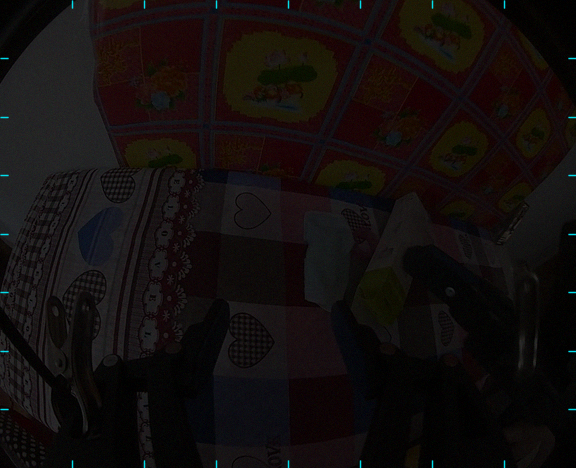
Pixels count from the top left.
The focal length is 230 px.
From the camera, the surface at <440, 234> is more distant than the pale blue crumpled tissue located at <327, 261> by 12.2 centimetres.
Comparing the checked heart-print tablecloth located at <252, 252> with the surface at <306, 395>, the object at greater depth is the checked heart-print tablecloth located at <252, 252>.
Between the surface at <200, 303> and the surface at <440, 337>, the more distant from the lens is the surface at <440, 337>.
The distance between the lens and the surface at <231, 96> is 21.1 centimetres.
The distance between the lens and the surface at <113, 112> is 18.6 centimetres.
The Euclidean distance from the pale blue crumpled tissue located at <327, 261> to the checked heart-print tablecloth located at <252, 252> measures 8.6 centimetres.
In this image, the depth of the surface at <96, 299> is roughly 17.7 centimetres.
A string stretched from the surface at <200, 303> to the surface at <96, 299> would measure 13.0 centimetres.
